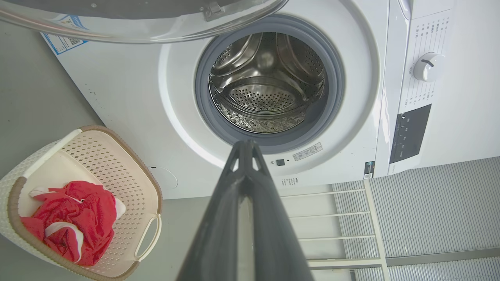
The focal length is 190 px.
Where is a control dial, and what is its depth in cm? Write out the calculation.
Pixel: (428, 66)
Opposite edges: (424, 81), (432, 52)
Size in the image = √((432 - 424)² + (81 - 52)²) = 30 px
Real size ≈ 5.8 cm
Depth = focal length · real size / size in the image = 190 · 5.8 / 30 = 36.7 cm
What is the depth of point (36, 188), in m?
0.380
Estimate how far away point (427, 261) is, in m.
1.474
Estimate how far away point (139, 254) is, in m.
0.613
